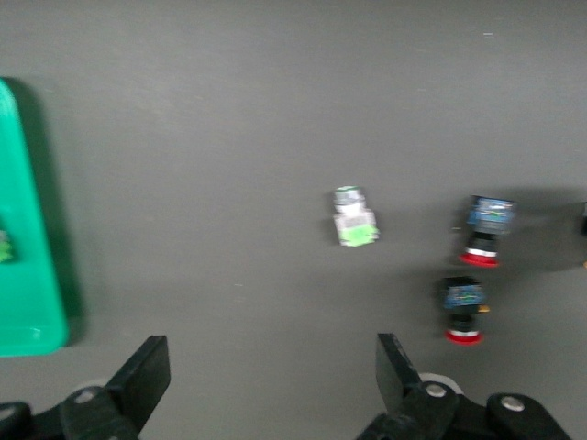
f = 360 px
[INFO] forward gripper travel left to the green tray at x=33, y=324: 28.5 cm
[INFO] the green tray left or right of hand: left
